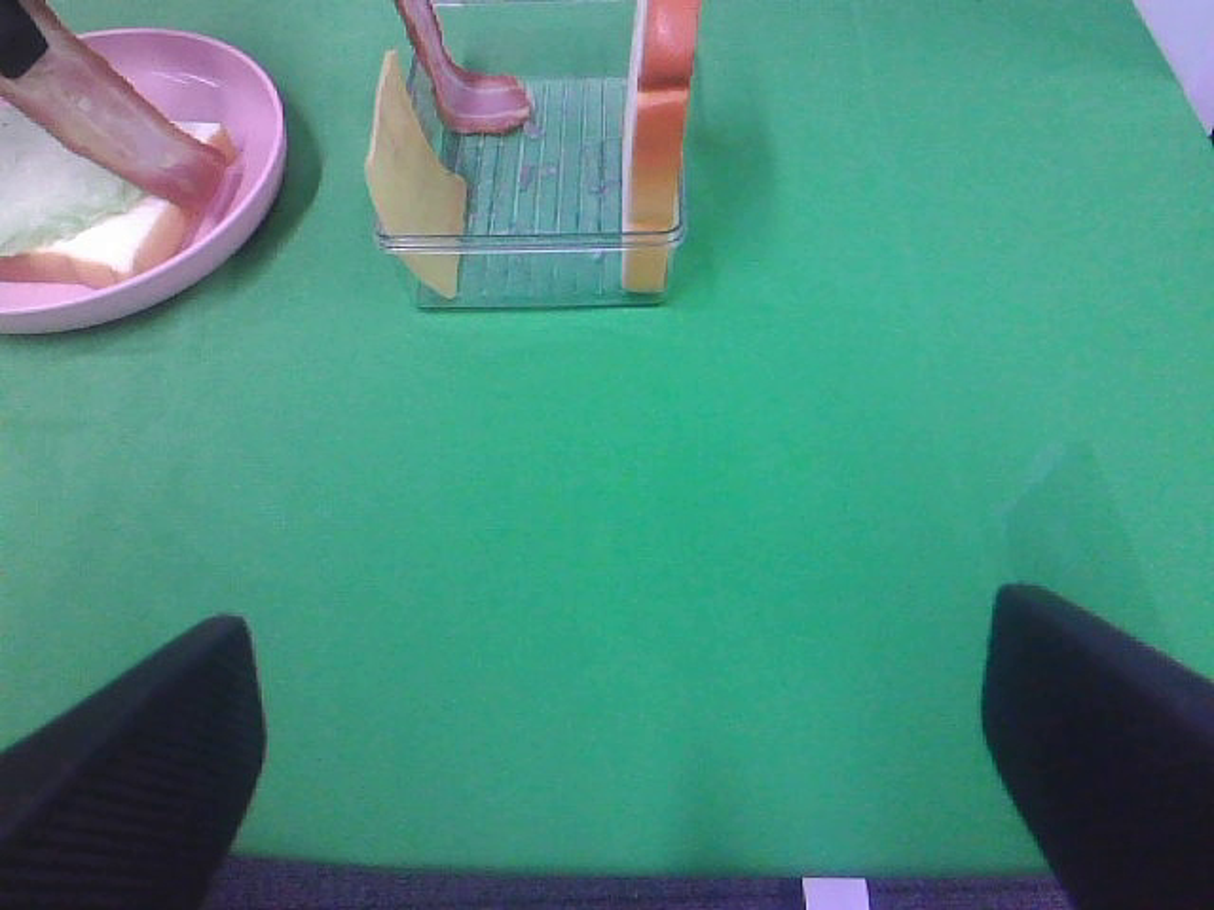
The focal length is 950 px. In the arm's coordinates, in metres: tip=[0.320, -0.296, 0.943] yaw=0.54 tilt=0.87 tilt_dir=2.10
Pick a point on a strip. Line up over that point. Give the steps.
Strip: at (69, 93)
Where the gripper would land: (586, 839)
Error right in the picture ≈ -0.213 m
Error up in the picture ≈ 0.278 m
Picture right, in the arm's axes = (cos(yaw), sin(yaw)) = (cos(0.54), sin(0.54)) = (0.858, 0.514)
Picture up, in the arm's axes = (-sin(yaw), cos(yaw)) = (-0.514, 0.858)
Move = error right × picture right + error up × picture up = -0.213 × (0.858, 0.514) + 0.278 × (-0.514, 0.858) = (-0.326, 0.129) m
Goal = tip + move = (0.320, -0.296) + (-0.326, 0.129) = (-0.006, -0.167) m
Distance to move = √((-0.326)² + 0.129²) = 0.351 m
Lined up to begin with (within 0.02 m)? 0.351 ≥ 0.02, so no
